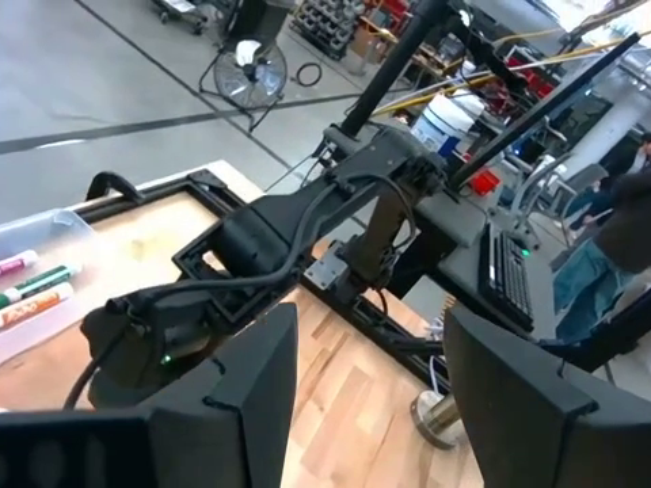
[request] Which is further into the scene, pixel (x=345, y=332) or pixel (x=137, y=277)?
A) pixel (x=137, y=277)
B) pixel (x=345, y=332)
[reply] B
[request] Is pixel (x=23, y=407) farther from the camera than pixel (x=143, y=239), or is it the other way around?
A) pixel (x=23, y=407)
B) pixel (x=143, y=239)
[reply] B
[request] What is the depth value of pixel (x=155, y=217)?
A) 18.1 cm
B) 36.6 cm
C) 73.7 cm
D) 148.4 cm
[reply] C
[request] How distant is pixel (x=155, y=217) from pixel (x=23, y=407)?
A) 21.9 cm
B) 36.6 cm
[reply] B
[request] So how far away from us is pixel (x=400, y=374) in this picture?
A) 126.9 cm
B) 76.6 cm
[reply] B
[request] Pixel (x=290, y=164) — depth?
A) 156.9 cm
B) 317.4 cm
[reply] B
[request] How far is pixel (x=290, y=164) to pixel (x=143, y=239)?
A) 380.2 cm
B) 255.0 cm
C) 171.0 cm
D) 114.7 cm
[reply] B
